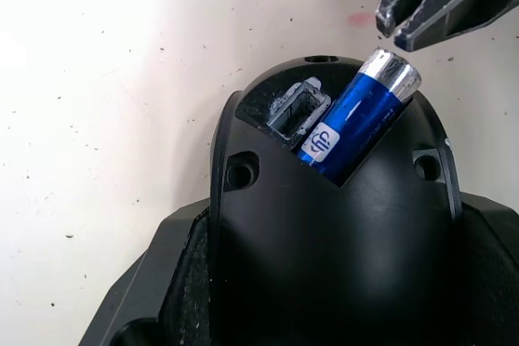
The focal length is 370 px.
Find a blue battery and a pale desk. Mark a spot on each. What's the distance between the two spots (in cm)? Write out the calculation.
Blue battery: pixel (354, 119), depth ≈ 8.1 cm
Pale desk: pixel (109, 82), depth ≈ 11.2 cm
Offset in the image plane ≈ 7.3 cm
Depth offset = 11.2 − 8.1 = 3.1 cm
Total distance = √(offset in the image plane² + depth offset²) = √(7.3² + 3.1²) = 7.9 cm
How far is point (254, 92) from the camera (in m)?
0.086
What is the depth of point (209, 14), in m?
0.117
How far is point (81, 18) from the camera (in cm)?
11.8
